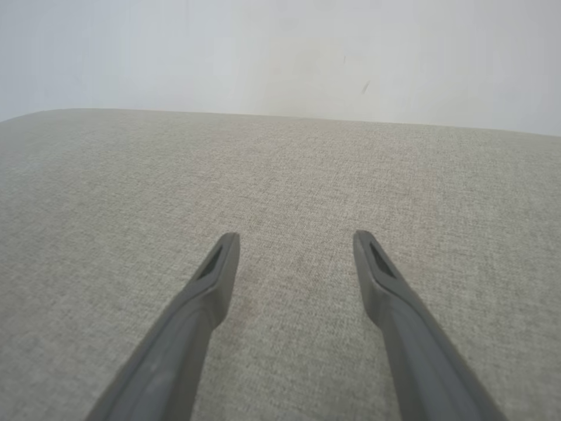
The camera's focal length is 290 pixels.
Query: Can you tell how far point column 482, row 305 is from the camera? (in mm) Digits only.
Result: 93
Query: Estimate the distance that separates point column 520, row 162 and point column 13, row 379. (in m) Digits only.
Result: 0.268
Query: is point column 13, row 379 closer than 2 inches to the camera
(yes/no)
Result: No
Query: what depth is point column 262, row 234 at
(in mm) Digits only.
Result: 135
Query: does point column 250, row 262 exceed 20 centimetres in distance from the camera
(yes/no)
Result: No
